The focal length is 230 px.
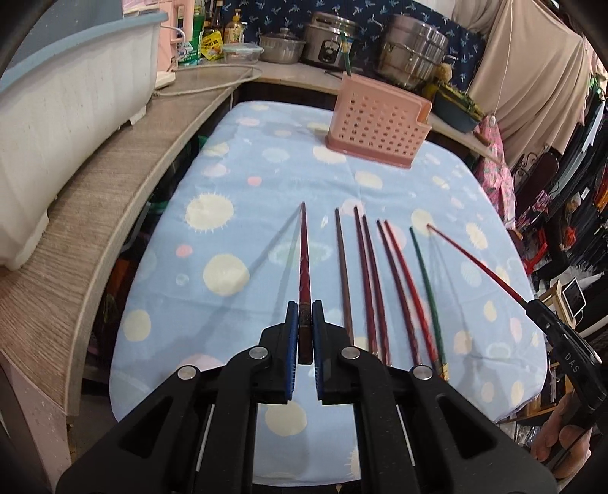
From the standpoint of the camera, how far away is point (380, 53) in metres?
0.679

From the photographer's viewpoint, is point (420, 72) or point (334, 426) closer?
point (334, 426)

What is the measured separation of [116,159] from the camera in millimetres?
206

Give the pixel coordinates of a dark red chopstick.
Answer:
(303, 258)

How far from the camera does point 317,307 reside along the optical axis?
0.113 m

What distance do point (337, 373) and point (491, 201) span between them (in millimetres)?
1254

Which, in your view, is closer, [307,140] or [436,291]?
[436,291]

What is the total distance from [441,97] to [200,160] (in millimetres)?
942

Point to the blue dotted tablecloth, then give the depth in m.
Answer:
[235,160], 0.337 m

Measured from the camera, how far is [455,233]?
344 mm

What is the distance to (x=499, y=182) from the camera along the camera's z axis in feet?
2.689

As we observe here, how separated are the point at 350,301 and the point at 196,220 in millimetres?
201

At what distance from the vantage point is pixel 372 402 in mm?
50

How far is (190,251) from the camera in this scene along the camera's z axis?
235 mm

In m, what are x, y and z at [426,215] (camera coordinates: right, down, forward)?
(0.204, -0.052, 0.352)

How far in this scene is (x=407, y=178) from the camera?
40.8 centimetres

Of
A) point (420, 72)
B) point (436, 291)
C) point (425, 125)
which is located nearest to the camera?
point (436, 291)

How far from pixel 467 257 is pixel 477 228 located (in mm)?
106

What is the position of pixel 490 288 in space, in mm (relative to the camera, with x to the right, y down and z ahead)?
(305, 70, 290)
